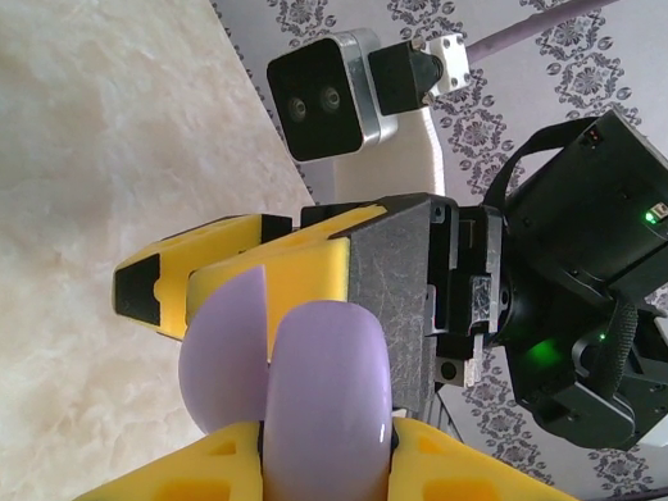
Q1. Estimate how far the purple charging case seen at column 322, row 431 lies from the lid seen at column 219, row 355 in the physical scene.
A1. 4.2 centimetres

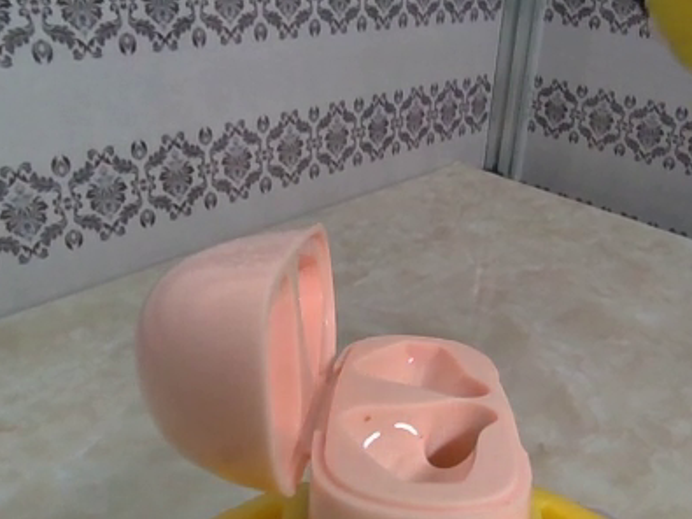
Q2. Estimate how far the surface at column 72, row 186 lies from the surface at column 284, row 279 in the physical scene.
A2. 47.7 centimetres

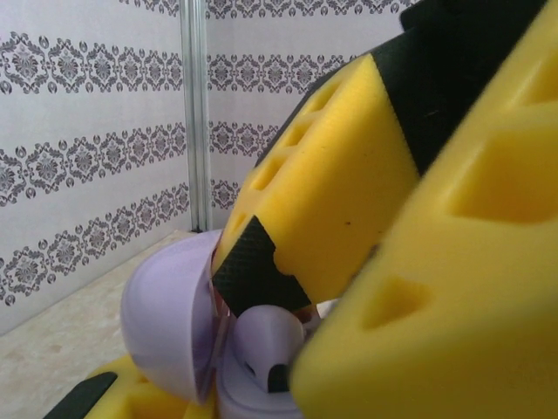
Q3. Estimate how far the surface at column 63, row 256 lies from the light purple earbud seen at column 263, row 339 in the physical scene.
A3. 55.2 centimetres

